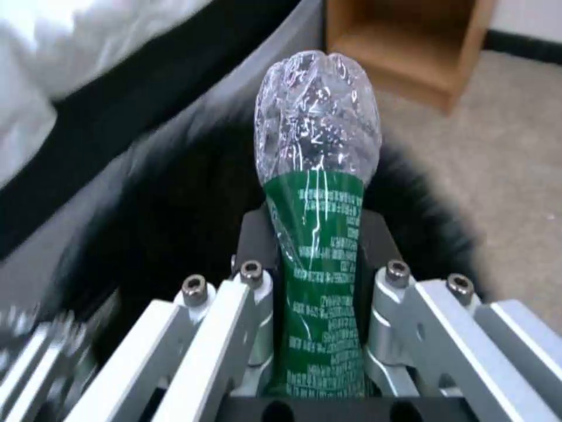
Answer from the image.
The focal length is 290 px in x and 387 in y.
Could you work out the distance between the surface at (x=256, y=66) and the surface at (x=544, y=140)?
About 74.9 cm.
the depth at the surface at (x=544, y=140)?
I'd estimate 72.5 cm.
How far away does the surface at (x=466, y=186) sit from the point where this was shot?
Its depth is about 68.4 cm.
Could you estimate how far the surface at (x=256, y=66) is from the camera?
I'd estimate 71.1 cm.
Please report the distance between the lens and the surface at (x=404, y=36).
It's roughly 92.1 cm from the lens.
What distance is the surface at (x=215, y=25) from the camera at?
Close to 62.1 cm.
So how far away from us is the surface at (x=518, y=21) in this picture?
Roughly 84.4 cm from the viewpoint.
